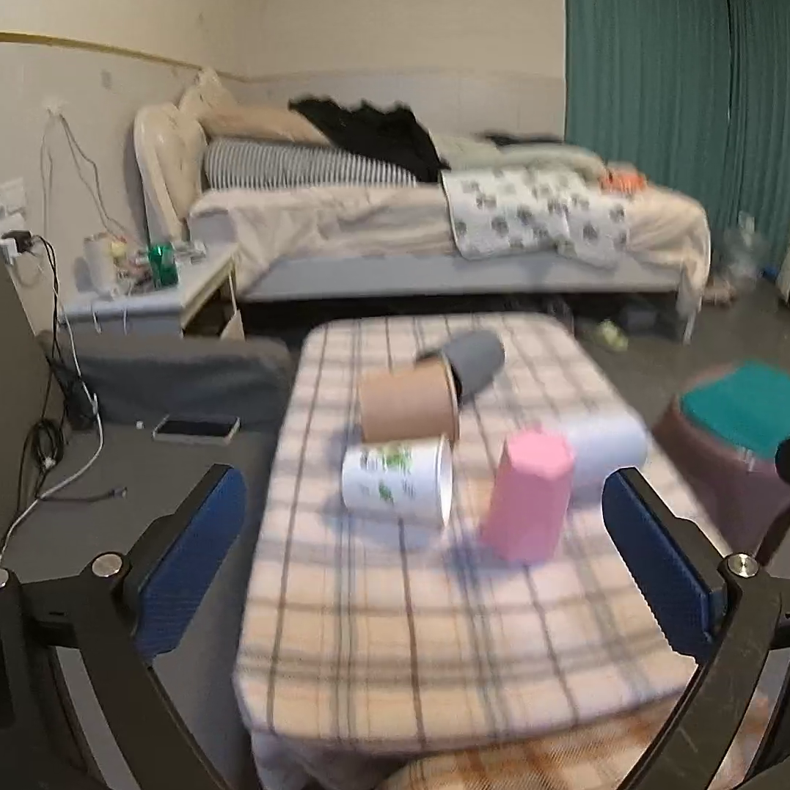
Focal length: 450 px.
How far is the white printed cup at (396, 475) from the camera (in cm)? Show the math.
Physical span ≈ 6.3 cm
Edges: (396, 441), (396, 520)
Span in the image = 520 − 441 = 79 px
Distance = focal length × physical span ÷ span in the image = 450 × 6.3 ÷ 79 = 35.9 cm
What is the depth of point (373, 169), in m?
1.501
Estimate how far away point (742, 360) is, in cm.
162.0
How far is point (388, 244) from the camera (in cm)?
144.3
